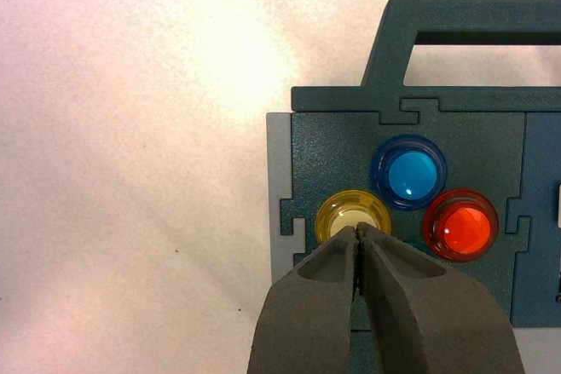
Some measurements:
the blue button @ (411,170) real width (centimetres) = 2.0
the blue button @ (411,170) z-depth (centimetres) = 15.0
